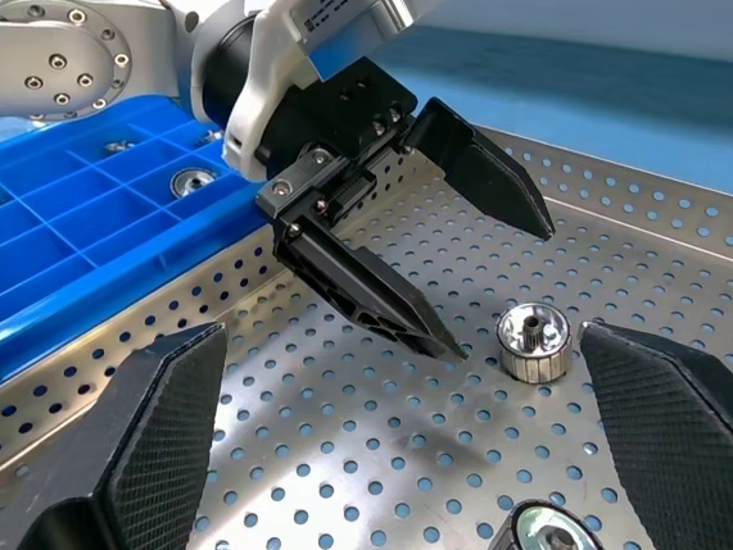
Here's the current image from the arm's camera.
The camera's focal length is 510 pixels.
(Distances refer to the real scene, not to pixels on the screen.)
The point at (437, 110) and the point at (89, 527) sit about 20 centimeters from each other.
Judging by eye, the point at (651, 382) is 8 centimeters from the camera.
The z-distance from the camera to the point at (437, 110) is 21 centimeters.
The point at (352, 203) lies at roughly 20 centimeters from the camera.
Out of the point at (89, 527) and the point at (254, 330), the one further from the camera is the point at (254, 330).
